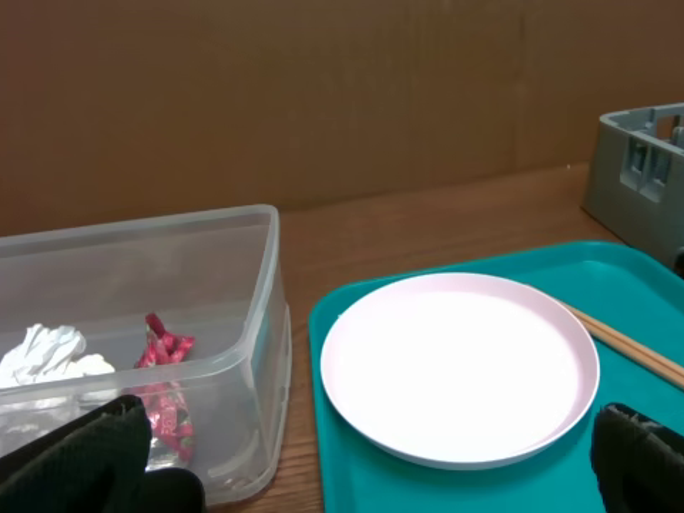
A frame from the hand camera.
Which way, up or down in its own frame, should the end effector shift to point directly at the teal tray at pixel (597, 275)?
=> down
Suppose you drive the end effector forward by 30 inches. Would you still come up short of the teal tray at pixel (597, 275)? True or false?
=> false
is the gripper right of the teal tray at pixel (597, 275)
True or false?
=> false
